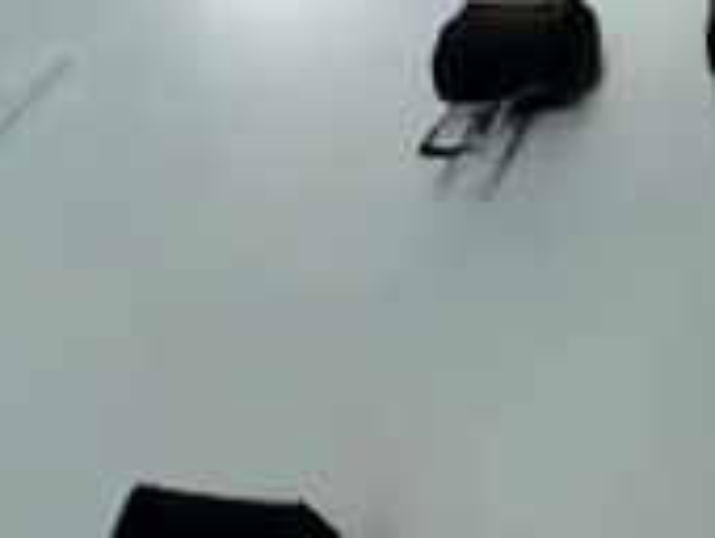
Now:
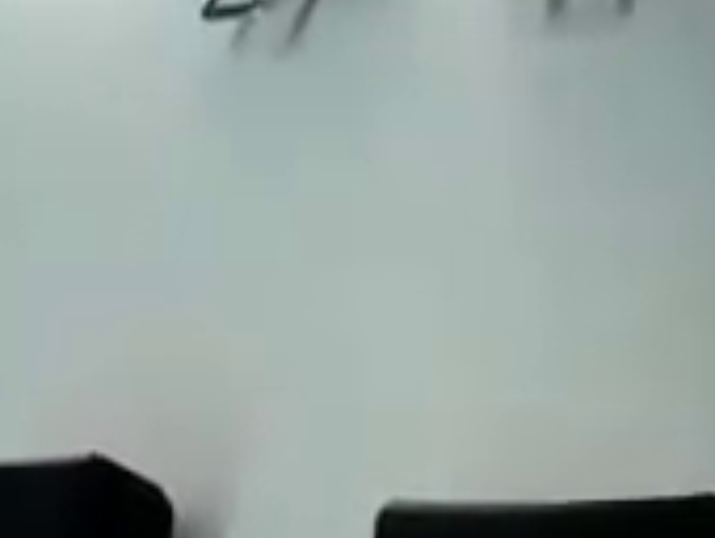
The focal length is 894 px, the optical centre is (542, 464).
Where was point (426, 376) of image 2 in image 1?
[574, 481]
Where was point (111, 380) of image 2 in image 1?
[313, 446]
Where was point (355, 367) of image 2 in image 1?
[517, 466]
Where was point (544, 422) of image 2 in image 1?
[663, 530]
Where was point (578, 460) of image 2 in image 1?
out of view
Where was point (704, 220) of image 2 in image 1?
out of view
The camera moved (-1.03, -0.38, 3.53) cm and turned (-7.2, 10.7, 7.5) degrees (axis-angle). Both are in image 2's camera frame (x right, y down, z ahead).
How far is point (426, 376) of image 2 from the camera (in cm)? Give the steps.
In image 1: (574, 481)
Lens distortion: small
Without the rotation = (574, 481) rotated by (7.2, -10.7, -7.5) degrees = (400, 375)
Parallax in x = 400 - 426 = -26 px
Pixels from centre = 400 - 542 = -142 px
Depth = (focal length · move right - pixels from centre · move ahead) / parallax = (894 · (-1.03) - (-142) · 3.53) / (-26) = (-920.82 - (-501.26)) / (-26) = -419.56 / (-26) = 16.1 cm
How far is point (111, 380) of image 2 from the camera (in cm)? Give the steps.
In image 1: (313, 446)
Lens distortion: too large to triangulate
Estimated depth ≈ 17.3 cm
